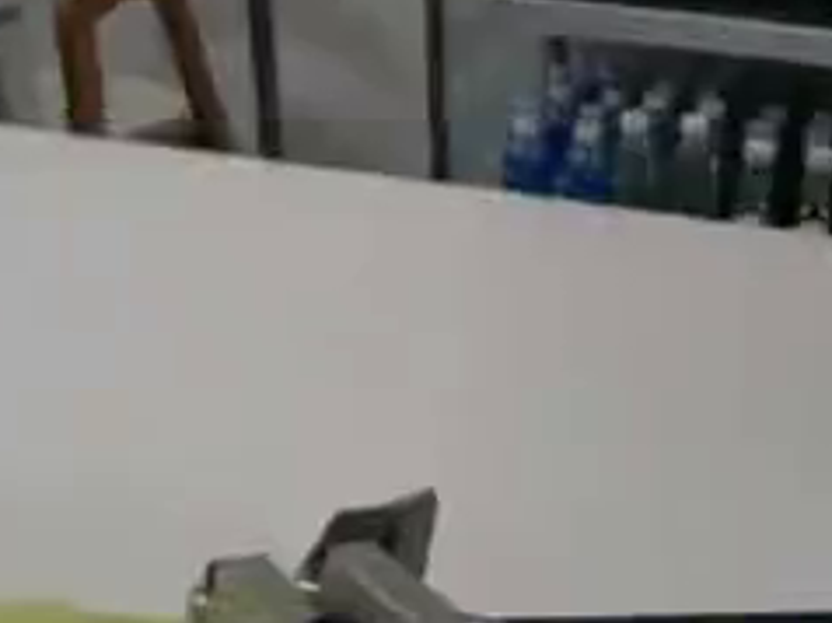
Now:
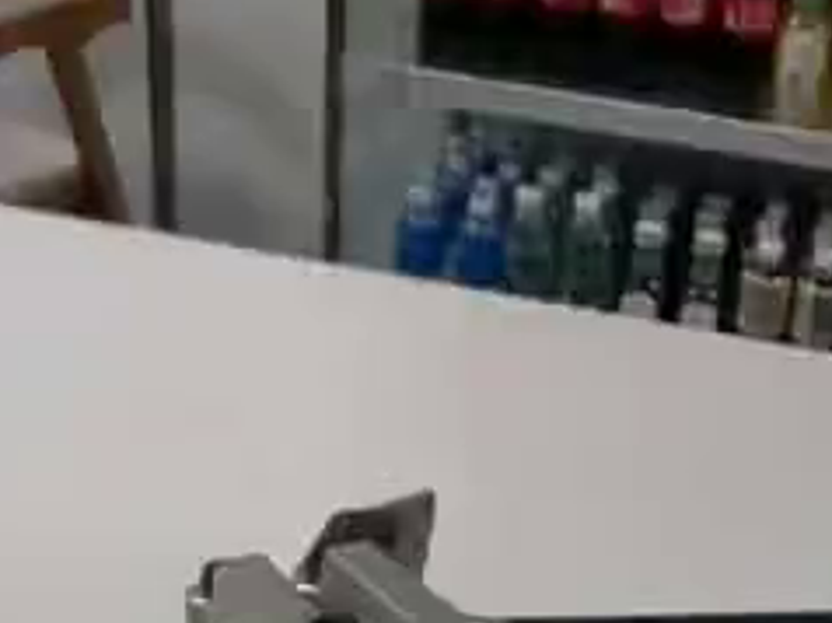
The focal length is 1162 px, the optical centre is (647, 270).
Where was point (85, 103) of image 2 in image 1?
[191, 46]
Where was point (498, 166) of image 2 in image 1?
[601, 92]
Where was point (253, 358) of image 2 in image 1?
[383, 284]
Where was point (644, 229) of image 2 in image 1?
[753, 149]
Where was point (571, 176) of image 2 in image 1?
[676, 100]
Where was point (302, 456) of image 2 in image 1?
[440, 378]
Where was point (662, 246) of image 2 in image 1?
[771, 166]
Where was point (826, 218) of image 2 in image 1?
out of view
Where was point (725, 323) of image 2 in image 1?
out of view
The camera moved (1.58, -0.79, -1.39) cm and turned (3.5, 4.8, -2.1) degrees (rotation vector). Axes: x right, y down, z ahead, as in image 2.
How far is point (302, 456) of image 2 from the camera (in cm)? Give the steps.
In image 1: (440, 378)
Lens distortion: small
With the camera's turn undone = (440, 378) rotated by (-3.5, -4.8, 2.1) degrees = (331, 443)
Shift in x = 331 - 302 = 29 px
Pixels from centre = 331 - 647 = -316 px
Depth = (focal length * move right - pixels from centre * move ahead) / shift = (1162 * 1.58 - (-316) * (-1.39)) / 29 = (1835.96 - 439.24) / 29 = 1396.72 / 29 = 48.2 cm
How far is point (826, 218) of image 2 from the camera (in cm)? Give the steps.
In image 1: out of view, so can't triangulate
Depth by eye ≈ 146.5 cm
